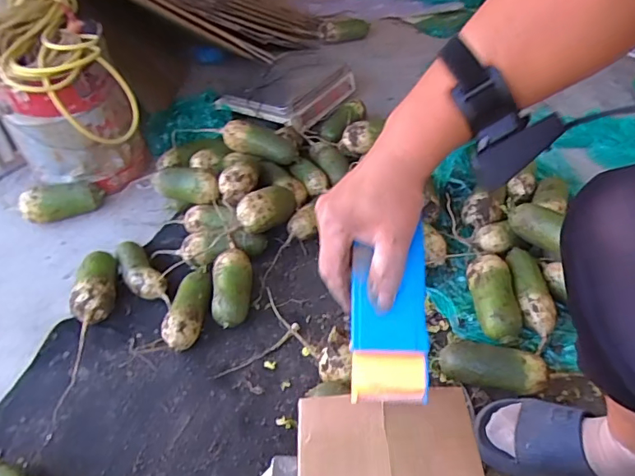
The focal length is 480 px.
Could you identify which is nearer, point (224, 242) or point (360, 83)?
point (224, 242)

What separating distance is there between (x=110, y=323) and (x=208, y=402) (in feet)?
0.831

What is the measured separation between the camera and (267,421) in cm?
71.9

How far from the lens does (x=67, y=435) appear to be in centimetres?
72.6

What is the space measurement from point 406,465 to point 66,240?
0.915m

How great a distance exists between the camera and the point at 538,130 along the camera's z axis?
0.351m

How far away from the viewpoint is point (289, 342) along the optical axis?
2.669ft

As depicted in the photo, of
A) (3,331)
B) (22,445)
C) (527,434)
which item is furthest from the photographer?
(3,331)

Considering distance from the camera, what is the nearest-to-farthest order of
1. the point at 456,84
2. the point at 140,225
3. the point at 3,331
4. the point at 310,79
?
the point at 456,84 < the point at 3,331 < the point at 140,225 < the point at 310,79

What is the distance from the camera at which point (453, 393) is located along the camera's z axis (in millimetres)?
419

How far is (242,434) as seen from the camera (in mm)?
707

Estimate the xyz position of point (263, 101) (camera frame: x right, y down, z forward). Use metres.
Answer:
(-0.135, -0.343, 1.215)

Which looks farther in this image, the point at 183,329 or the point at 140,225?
the point at 140,225

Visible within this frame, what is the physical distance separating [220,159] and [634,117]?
98.9 cm

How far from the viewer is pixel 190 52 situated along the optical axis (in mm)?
1467

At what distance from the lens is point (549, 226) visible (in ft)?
2.708

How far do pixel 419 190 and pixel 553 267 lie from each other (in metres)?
0.571

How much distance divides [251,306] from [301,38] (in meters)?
1.047

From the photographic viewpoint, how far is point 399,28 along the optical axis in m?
1.649

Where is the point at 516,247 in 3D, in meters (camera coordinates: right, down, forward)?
(0.367, 0.017, 0.875)

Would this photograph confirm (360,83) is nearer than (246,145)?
No

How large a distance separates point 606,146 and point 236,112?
91.6 centimetres

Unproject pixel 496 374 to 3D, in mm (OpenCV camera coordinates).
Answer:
(265, 202, 701)
